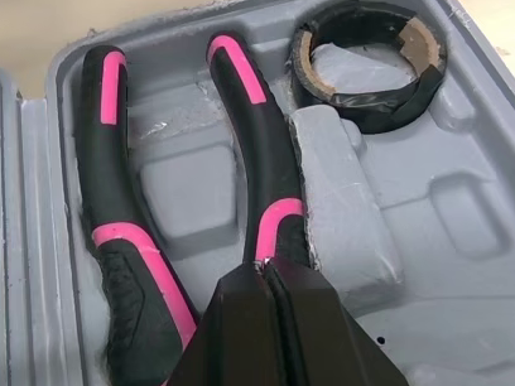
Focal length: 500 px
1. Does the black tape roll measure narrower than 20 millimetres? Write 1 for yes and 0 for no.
0
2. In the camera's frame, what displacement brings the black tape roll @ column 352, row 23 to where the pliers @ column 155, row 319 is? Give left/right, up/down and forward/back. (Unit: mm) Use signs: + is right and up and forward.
(-55, -83, -42)
